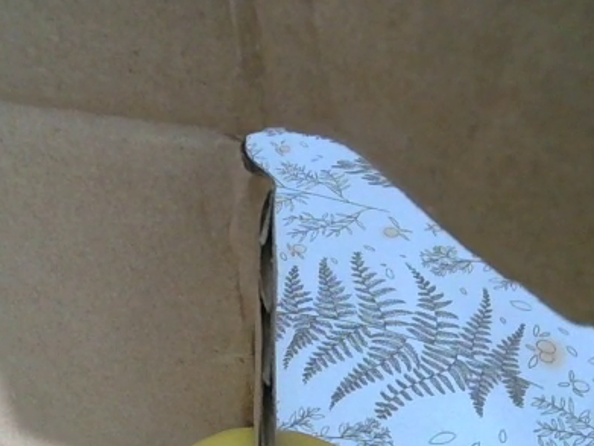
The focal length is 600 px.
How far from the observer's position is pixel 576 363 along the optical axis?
29.3 cm

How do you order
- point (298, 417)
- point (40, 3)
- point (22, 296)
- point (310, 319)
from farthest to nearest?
point (310, 319) > point (298, 417) > point (22, 296) > point (40, 3)

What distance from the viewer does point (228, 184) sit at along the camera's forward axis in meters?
0.071

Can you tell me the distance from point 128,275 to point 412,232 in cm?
29.3

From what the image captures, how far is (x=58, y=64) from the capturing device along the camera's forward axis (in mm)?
71

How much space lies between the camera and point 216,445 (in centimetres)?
8.3

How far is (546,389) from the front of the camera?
0.283 metres

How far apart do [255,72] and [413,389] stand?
0.244 meters

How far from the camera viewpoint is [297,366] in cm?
29.2

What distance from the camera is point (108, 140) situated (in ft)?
0.240

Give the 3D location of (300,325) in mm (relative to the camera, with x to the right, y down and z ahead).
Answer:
(1, 54, 310)

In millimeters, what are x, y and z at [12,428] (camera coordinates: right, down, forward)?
(-55, 40, 110)

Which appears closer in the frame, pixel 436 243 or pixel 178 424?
pixel 178 424

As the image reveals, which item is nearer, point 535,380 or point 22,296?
point 22,296

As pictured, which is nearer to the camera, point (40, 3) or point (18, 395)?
point (40, 3)

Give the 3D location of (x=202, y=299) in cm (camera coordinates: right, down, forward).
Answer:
(-1.3, 1.0, 8.0)

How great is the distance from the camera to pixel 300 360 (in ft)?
0.965

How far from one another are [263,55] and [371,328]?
257 mm

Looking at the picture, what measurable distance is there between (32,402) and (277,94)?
0.075 metres

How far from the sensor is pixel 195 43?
6.6 cm

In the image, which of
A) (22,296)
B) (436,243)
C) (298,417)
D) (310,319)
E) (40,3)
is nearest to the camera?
(40,3)

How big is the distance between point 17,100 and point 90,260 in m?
0.023

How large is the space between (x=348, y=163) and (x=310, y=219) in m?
0.063
